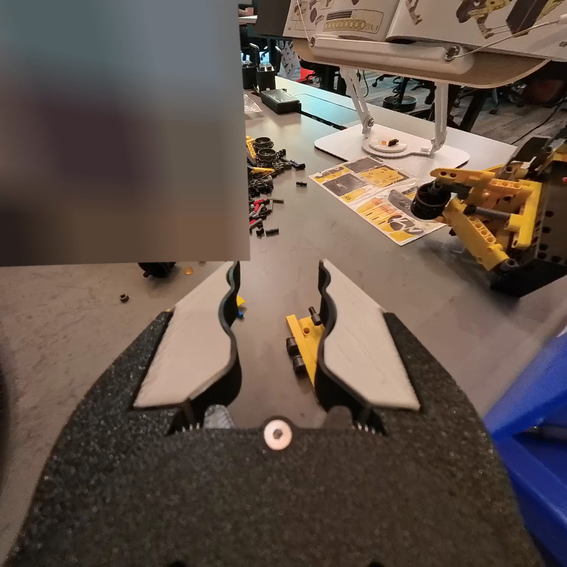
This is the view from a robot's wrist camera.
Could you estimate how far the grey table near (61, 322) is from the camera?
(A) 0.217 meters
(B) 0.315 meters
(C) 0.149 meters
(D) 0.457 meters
A
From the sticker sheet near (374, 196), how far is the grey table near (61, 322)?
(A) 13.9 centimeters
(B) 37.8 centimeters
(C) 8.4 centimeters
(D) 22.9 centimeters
B
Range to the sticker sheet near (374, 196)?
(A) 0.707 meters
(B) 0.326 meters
B
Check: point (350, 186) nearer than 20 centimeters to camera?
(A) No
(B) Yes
A
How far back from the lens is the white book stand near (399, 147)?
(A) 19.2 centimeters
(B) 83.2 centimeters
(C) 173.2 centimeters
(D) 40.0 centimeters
D
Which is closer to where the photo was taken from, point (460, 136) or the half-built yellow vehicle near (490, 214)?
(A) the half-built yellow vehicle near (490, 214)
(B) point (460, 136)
A
